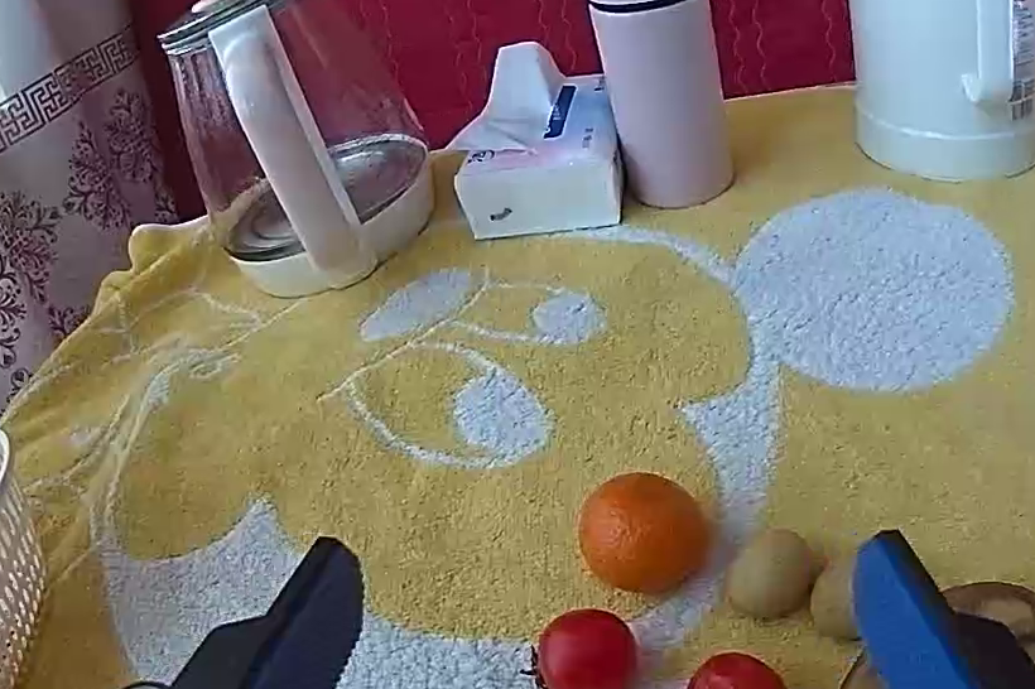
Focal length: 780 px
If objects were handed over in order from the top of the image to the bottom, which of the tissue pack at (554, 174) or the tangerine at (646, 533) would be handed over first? the tissue pack
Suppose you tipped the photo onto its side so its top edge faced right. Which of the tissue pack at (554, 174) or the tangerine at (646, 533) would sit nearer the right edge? the tissue pack
